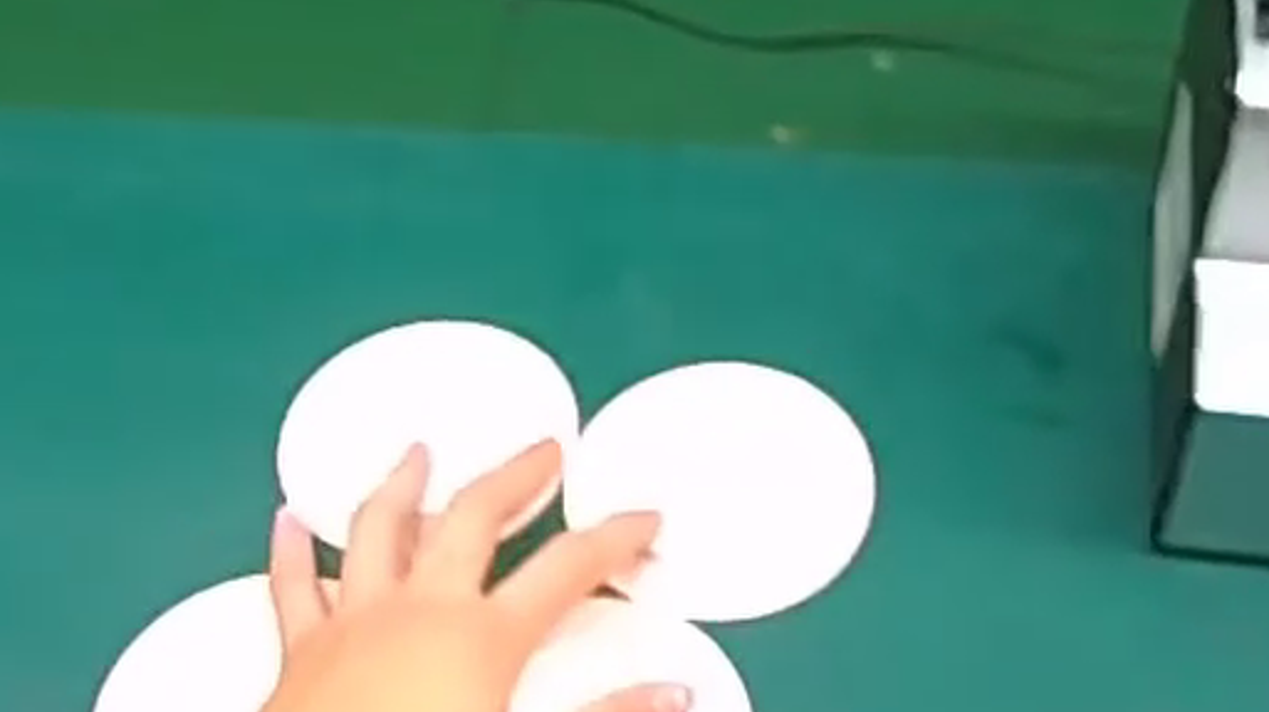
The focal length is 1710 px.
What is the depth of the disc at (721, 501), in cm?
57.4
